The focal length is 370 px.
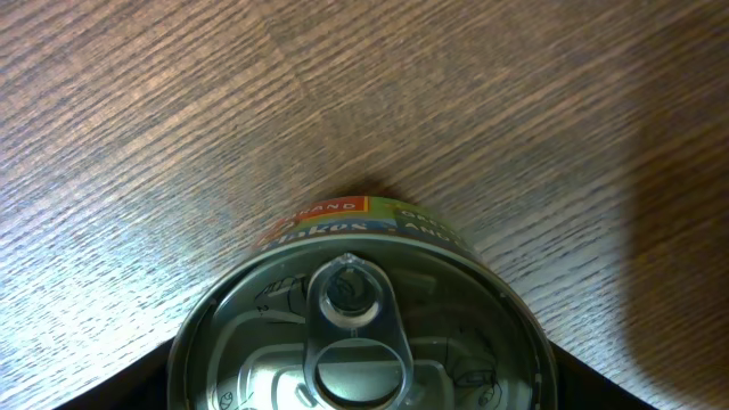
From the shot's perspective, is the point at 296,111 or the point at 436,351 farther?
the point at 296,111

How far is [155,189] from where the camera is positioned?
0.107 metres

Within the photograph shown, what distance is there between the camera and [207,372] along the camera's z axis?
6.9 cm

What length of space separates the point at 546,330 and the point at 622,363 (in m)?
0.026

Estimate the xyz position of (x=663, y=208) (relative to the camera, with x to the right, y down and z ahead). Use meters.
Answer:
(0.088, 0.001, 0.106)

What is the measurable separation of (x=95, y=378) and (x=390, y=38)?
0.134 m

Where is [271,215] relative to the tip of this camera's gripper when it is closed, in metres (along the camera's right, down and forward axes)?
(-0.026, -0.031, 0.012)

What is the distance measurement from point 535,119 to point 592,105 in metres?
0.017

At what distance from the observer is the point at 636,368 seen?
0.364 ft

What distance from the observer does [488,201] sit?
0.106m

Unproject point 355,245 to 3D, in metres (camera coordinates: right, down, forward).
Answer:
(-0.001, 0.007, 0.066)

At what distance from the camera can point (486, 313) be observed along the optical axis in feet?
0.221

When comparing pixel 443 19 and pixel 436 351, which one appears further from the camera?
pixel 443 19

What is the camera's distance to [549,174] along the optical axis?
4.15 inches

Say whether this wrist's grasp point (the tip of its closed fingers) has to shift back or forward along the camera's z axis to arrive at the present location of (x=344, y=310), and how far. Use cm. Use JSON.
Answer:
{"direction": "back", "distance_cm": 2.9}

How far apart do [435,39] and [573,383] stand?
3.46 inches

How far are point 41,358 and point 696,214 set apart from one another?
200 millimetres

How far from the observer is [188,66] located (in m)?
0.103

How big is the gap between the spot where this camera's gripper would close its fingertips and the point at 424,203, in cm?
4.1

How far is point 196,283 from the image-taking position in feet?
0.357

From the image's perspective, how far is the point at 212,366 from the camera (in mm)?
69

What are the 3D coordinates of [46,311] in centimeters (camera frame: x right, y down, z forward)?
(-9.5, 3.2, 11.0)

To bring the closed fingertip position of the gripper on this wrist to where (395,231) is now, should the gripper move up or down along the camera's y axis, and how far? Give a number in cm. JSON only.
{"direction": "up", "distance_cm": 3.0}

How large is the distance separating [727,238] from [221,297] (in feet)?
0.454
